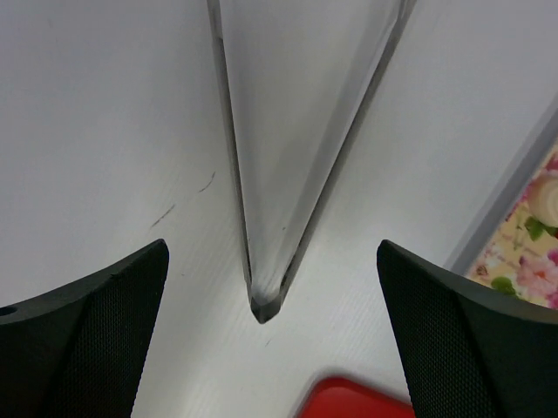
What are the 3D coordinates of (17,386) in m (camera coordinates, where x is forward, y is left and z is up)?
(0.064, 0.049, -0.033)

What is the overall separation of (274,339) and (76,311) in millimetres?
206

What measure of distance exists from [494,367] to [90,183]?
0.839 feet

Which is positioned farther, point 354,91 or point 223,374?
point 223,374

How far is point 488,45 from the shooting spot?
22.8 centimetres

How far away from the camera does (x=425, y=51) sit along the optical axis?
0.750 ft

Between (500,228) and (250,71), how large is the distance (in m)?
0.209

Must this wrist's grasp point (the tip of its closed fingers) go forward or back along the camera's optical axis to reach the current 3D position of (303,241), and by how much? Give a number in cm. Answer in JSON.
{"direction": "forward", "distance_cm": 10.2}

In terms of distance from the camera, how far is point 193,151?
240 mm

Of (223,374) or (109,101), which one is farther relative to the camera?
(223,374)

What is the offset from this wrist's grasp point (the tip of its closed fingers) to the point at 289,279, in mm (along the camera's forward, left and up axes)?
(108, -10, -34)

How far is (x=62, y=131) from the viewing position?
0.237m

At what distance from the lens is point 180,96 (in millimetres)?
233

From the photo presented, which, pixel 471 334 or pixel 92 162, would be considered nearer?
pixel 471 334

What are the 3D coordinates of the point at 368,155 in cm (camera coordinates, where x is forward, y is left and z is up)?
(24.1, -6.2, 3.9)

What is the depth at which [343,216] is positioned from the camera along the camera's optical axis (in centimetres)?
24.8

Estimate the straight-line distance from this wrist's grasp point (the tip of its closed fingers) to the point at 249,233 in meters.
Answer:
0.103

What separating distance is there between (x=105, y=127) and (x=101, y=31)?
6.2cm

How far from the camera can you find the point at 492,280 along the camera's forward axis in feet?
0.834

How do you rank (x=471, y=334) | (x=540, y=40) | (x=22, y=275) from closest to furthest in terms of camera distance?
(x=471, y=334), (x=540, y=40), (x=22, y=275)

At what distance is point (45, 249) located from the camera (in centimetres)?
25.3

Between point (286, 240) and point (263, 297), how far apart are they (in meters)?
0.048

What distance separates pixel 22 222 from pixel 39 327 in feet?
0.754

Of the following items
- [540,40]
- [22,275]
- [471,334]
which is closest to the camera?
[471,334]

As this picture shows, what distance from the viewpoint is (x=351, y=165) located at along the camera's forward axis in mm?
242

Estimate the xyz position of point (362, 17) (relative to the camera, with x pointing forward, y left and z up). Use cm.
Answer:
(22.5, -5.5, 12.8)

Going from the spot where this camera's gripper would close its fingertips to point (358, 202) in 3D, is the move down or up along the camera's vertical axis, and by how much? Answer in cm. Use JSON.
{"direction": "up", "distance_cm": 2.4}
